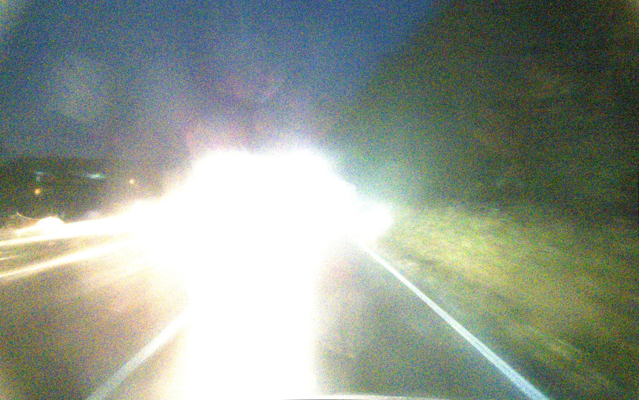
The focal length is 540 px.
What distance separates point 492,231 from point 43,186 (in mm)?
51936

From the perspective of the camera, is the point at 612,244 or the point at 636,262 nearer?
the point at 636,262

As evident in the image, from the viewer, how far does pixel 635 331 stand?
6.13 meters

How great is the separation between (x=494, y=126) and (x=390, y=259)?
21.0ft

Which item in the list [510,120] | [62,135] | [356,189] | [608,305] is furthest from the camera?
[356,189]

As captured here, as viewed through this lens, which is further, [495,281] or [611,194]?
[611,194]

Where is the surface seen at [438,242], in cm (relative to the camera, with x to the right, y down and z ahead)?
(347, 134, 1638)

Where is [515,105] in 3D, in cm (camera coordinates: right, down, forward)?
(652, -298, 1839)

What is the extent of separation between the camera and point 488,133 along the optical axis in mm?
18054

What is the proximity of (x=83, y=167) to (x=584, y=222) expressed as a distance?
94.4 feet

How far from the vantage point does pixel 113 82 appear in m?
32.1

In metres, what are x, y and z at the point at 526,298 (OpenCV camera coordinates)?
(3.21, 1.54, 8.56)

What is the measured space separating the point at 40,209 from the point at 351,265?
5143cm

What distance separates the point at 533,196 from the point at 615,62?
761cm

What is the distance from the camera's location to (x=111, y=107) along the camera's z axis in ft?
105

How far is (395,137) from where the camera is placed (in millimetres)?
36915

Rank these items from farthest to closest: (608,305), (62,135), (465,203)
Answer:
(62,135)
(465,203)
(608,305)

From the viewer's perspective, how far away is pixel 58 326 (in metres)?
6.29

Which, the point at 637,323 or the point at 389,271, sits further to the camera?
the point at 389,271

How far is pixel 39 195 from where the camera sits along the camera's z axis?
5393 centimetres

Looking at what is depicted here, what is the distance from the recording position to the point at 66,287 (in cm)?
933

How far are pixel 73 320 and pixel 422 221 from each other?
53.3 feet

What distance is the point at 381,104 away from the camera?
139ft
